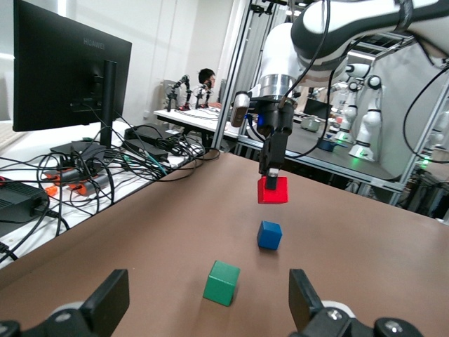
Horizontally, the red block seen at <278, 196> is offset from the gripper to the right.
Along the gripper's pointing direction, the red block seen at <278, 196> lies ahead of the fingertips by 368 mm.
